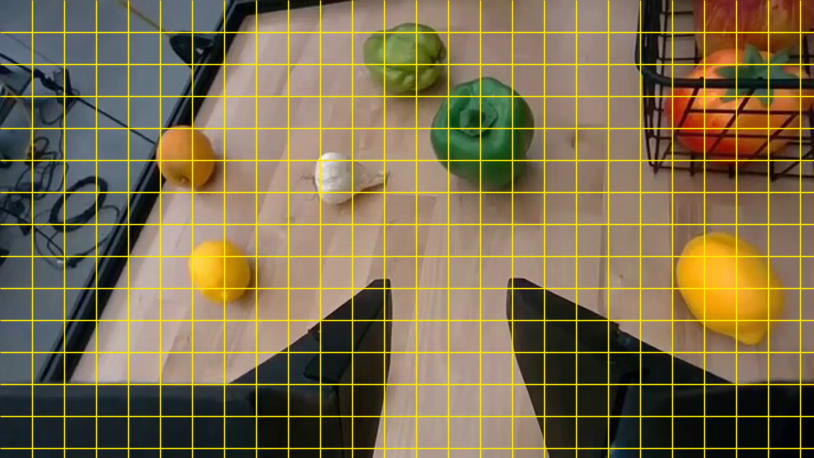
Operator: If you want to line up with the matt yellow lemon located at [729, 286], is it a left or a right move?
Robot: Right
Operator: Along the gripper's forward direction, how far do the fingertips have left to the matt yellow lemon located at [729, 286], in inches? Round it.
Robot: 5 inches
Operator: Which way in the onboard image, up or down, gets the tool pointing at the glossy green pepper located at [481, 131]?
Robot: Up
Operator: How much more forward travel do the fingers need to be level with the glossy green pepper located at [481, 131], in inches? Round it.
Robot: 9 inches
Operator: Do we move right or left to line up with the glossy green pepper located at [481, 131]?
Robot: Right
